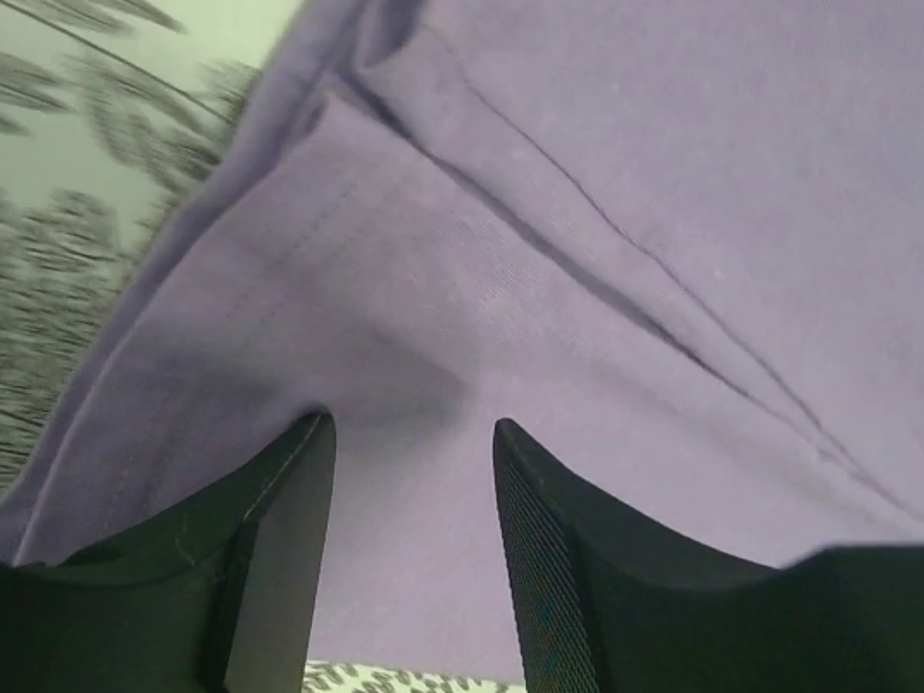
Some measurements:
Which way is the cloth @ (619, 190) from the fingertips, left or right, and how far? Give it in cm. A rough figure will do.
5 right

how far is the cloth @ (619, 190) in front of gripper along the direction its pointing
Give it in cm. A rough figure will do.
4

